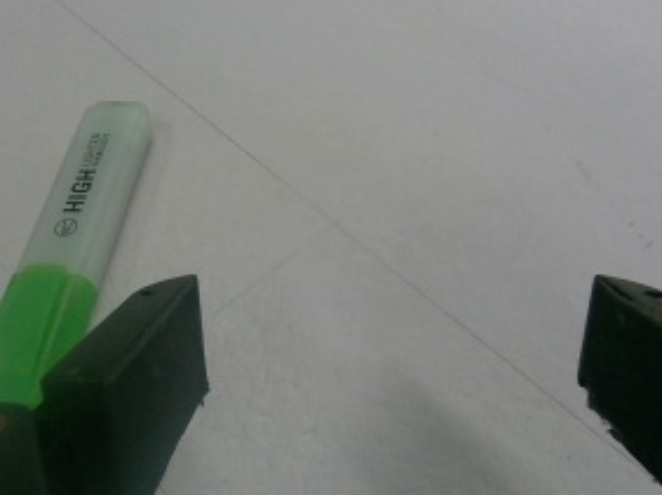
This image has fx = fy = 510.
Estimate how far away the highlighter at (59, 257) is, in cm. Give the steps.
Physical size: about 2.4 cm
Edge pixels: (28, 244), (101, 276)
Size in the image = sqrt((101 - 28)^2 + (276 - 244)^2) = 80 px
Distance from the camera = focal length * physical size / size in the image = 510 * 2.4 / 80 = 15.3 cm
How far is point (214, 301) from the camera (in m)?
0.162
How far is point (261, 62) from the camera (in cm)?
23.1
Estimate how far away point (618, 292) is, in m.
0.086
